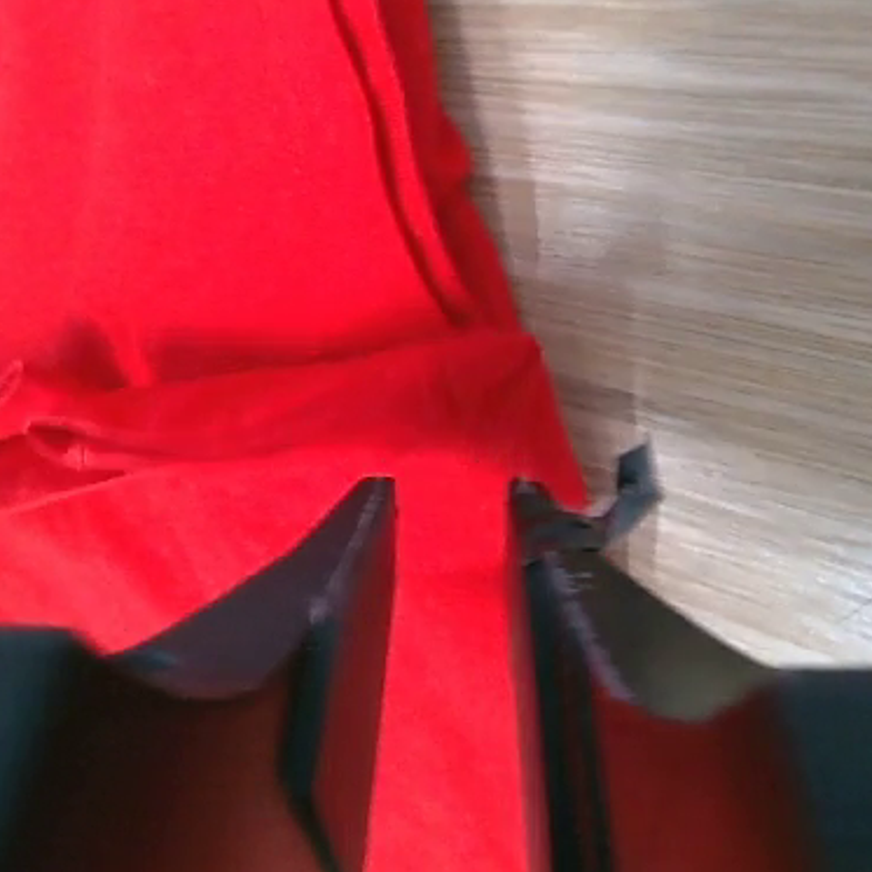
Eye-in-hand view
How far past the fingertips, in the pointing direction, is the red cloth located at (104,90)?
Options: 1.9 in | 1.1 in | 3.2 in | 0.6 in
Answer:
3.2 in
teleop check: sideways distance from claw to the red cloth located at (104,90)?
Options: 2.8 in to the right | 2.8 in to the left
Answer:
2.8 in to the left
